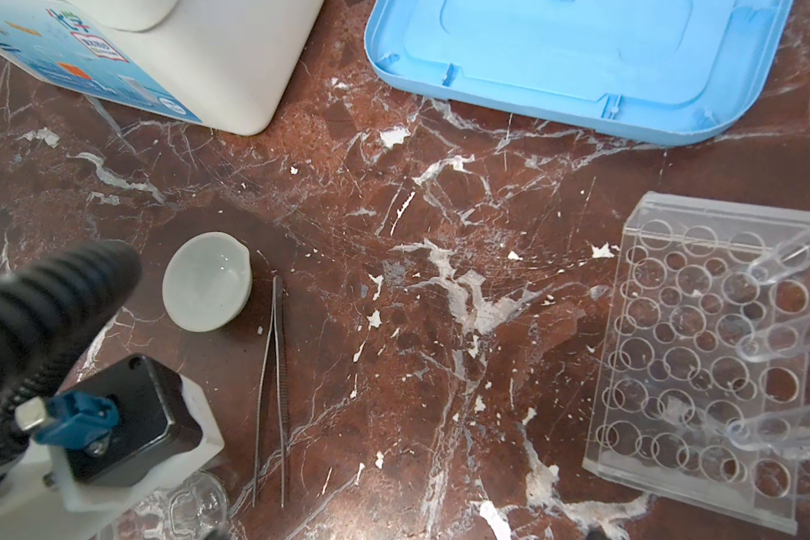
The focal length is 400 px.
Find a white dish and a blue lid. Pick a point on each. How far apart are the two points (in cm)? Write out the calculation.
White dish: pixel (206, 286), depth ≈ 27.5 cm
Blue lid: pixel (643, 58), depth ≈ 24.4 cm
Offset in the image plane ≈ 31.3 cm
Depth offset = 27.5 - 24.4 = 3.1 cm
Distance = sqrt(offset in the image plane^2 + depth offset^2) = sqrt(31.3^2 + 3.1^2) = 31.5 cm
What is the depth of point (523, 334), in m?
0.23
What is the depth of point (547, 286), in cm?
23.6
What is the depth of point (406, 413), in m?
0.24
